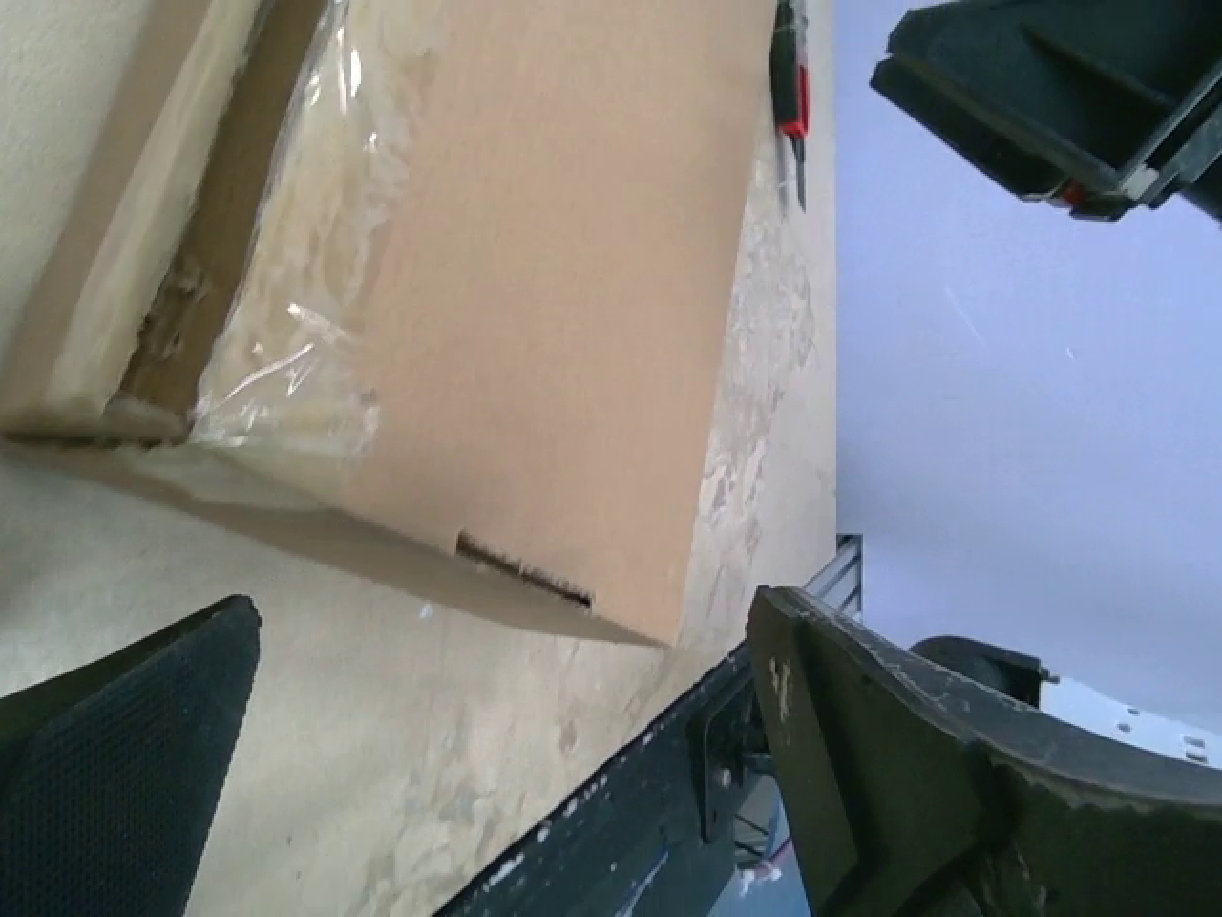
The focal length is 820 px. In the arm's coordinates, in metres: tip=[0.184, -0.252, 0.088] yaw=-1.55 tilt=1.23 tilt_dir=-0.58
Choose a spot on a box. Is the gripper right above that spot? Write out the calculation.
Box: at (375, 333)
Going straight down, the gripper lands at: (230, 576)
Offset right in the image ≈ -0.022 m, after correcting for the viewing angle (in raw pixels, the point is right of the landing spot)
Offset up in the image ≈ 0.045 m
Image right, in the arm's axes = (cos(yaw), sin(yaw)) = (cos(-1.55), sin(-1.55)) = (0.021, -1.000)
Image up, in the arm's axes = (-sin(yaw), cos(yaw)) = (1.000, 0.021)
Move = offset right * image right + offset up * image up = -0.022 * (0.021, -1.000) + 0.045 * (1.000, 0.021) = (0.045, 0.023) m
Target = tip + move = (0.184, -0.252) + (0.045, 0.023) = (0.229, -0.229) m
Length of the move = sqrt(0.045^2 + 0.023^2) = 0.051 m
Lined up (within 0.02 m)? 0.051 >= 0.02, so no
